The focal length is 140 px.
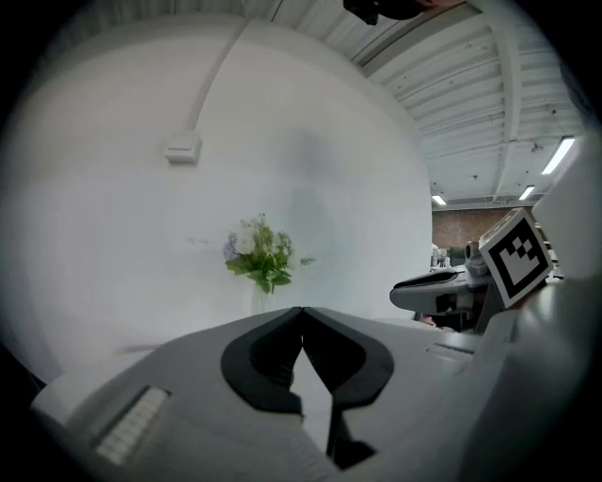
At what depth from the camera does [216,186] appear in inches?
14.28

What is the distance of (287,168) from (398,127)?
1192mm

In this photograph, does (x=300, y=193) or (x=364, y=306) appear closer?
(x=300, y=193)

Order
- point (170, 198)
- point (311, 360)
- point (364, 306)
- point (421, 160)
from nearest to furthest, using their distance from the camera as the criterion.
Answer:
1. point (311, 360)
2. point (170, 198)
3. point (364, 306)
4. point (421, 160)

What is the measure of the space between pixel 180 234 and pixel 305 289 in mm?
440

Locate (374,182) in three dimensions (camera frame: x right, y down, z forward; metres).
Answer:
(0.398, -0.306, 0.672)

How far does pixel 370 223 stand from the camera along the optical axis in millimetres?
658

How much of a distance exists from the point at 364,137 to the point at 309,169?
17.98 inches

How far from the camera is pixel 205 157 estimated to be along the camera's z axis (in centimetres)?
33.9

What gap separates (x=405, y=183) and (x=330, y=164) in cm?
72.4

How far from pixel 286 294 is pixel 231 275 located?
0.635ft

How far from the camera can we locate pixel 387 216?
727mm

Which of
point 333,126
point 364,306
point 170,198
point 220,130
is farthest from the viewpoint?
point 364,306

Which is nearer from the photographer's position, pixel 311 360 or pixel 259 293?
pixel 311 360

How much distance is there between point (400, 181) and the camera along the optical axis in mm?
811

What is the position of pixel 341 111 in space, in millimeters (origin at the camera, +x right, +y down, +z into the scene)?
(216, -659, 566)

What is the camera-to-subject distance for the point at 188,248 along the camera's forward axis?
1.099 feet

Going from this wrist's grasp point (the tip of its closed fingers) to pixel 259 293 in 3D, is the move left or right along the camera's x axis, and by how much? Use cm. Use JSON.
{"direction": "left", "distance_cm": 10.8}

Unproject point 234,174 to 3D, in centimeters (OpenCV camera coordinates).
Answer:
(-19.6, -19.6, 38.3)

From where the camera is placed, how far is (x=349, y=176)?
587mm

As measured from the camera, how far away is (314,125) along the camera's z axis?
49.8cm

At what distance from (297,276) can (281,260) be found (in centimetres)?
21.5

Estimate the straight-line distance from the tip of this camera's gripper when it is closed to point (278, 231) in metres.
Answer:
0.361

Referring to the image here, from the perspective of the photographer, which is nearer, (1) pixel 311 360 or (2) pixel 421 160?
(1) pixel 311 360

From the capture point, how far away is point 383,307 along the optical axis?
75.0 centimetres

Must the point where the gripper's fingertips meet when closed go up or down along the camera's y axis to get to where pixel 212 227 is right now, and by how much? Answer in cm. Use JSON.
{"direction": "up", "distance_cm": 8.8}

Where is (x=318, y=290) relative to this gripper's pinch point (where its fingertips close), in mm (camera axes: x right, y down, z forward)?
(64, 143, 419)
